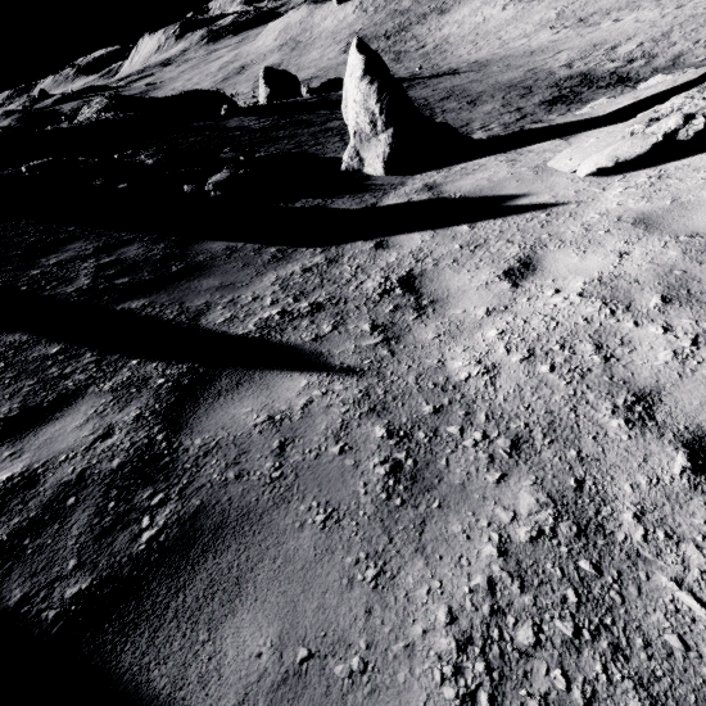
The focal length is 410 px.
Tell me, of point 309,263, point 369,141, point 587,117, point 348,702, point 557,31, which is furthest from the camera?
point 557,31

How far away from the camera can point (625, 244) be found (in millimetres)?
3544

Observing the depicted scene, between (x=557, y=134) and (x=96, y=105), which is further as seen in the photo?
(x=96, y=105)

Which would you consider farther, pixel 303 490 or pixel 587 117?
pixel 587 117

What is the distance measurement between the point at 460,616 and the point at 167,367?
2.80 meters

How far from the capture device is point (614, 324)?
2740 millimetres

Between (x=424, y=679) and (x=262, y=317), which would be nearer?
(x=424, y=679)

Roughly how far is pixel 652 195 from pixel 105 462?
5386mm

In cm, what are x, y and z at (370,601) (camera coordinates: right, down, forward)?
(7, 101, 164)

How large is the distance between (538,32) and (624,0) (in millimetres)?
7370

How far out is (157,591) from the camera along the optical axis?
1.75 metres

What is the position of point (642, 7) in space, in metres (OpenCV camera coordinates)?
(21.75, -25.95, 31.93)

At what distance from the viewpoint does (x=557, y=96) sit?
688 inches

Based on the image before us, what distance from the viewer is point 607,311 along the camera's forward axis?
285 centimetres

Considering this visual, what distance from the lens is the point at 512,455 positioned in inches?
86.3

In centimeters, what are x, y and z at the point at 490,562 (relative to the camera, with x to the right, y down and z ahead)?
(58, 89, 172)

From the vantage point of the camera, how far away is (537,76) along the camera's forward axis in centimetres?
2292

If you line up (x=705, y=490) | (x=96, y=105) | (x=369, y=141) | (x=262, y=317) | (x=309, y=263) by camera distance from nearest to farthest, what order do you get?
(x=705, y=490)
(x=262, y=317)
(x=309, y=263)
(x=369, y=141)
(x=96, y=105)

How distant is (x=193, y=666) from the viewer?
1498 mm

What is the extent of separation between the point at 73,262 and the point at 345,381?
5000 mm

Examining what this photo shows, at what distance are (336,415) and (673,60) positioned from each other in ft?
81.7

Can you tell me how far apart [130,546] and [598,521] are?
2.18 m

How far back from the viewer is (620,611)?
4.97 feet
